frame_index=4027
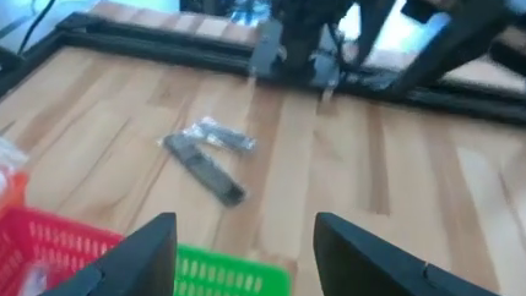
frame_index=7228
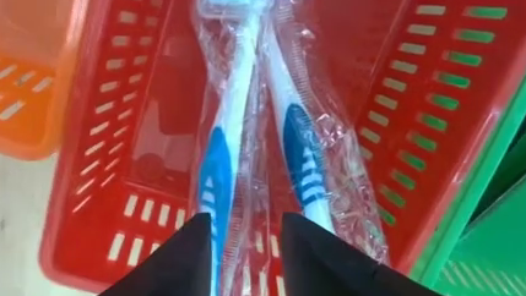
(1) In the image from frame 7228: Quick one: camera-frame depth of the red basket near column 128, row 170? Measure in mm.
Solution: 162 millimeters
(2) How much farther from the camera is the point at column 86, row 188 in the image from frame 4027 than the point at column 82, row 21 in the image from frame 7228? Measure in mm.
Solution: 296 millimeters
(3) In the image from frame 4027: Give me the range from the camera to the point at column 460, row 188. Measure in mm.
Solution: 471 millimeters
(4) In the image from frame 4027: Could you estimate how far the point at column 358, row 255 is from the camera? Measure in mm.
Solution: 82 millimeters
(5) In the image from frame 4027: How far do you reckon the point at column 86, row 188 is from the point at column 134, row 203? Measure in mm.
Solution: 55 millimeters
